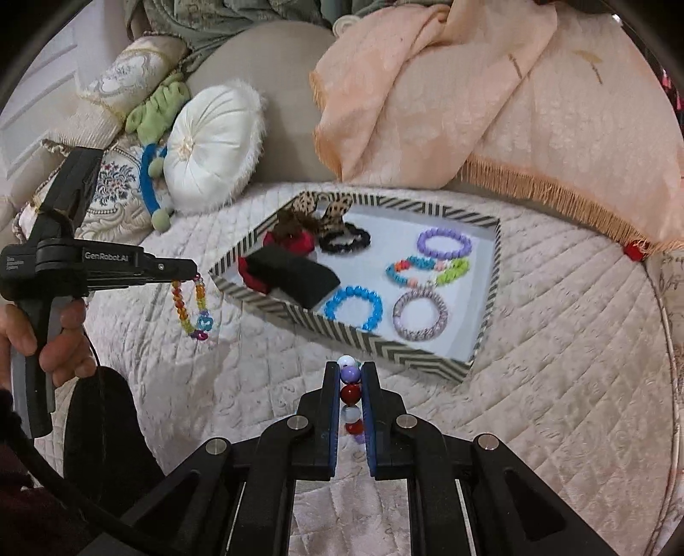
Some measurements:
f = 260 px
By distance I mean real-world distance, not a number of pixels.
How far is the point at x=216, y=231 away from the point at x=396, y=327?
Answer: 17.0 inches
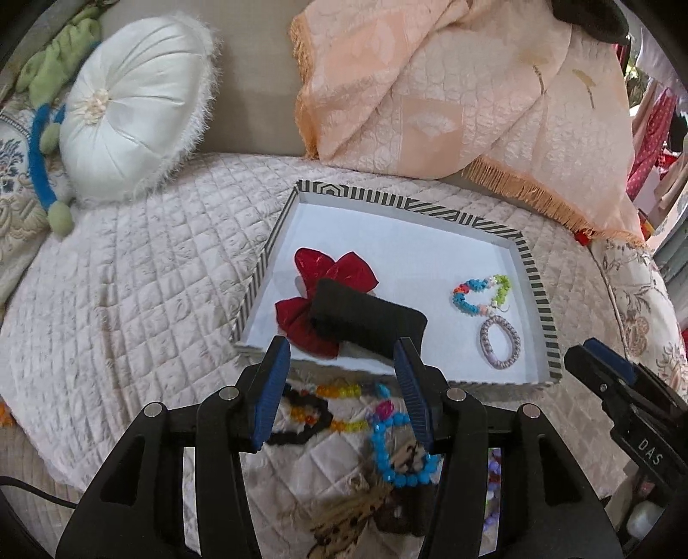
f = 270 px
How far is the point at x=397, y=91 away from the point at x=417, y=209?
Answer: 8.0 inches
